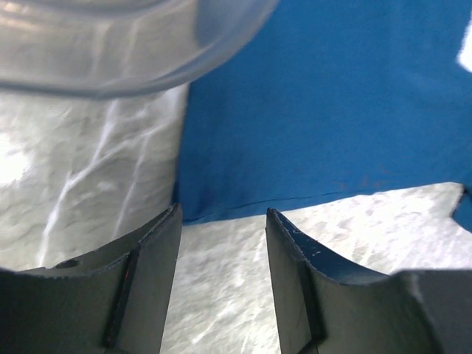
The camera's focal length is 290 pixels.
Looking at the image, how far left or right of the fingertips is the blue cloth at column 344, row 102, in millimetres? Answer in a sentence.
I need to move sideways to line up with the blue cloth at column 344, row 102, and the move is 84 mm right.
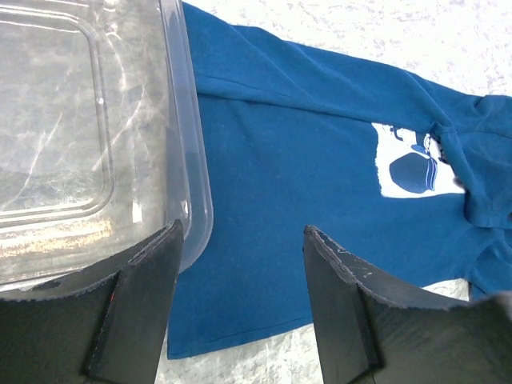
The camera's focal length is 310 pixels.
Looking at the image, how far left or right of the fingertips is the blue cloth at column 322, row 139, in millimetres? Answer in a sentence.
I need to move sideways to line up with the blue cloth at column 322, row 139, and the move is 84 mm right.
